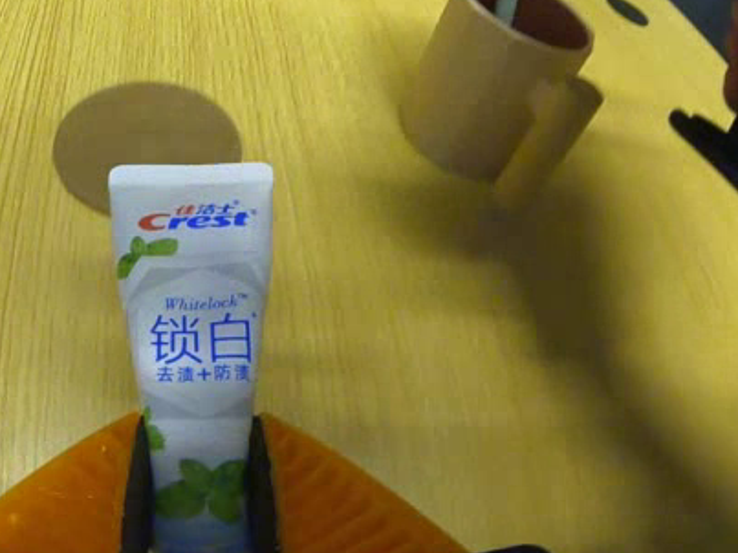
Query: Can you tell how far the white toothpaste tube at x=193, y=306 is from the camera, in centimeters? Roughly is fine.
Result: Roughly 12 cm.
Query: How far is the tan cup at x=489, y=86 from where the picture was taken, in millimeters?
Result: The depth is 243 mm.
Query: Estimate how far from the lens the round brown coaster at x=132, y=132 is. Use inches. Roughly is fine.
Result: The camera is 9 in from the round brown coaster at x=132, y=132.
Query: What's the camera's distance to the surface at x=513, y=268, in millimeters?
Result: 270 mm from the camera.
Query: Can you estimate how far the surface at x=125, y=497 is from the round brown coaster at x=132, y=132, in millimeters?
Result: roughly 193 mm
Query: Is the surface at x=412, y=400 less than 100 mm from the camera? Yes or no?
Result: No.
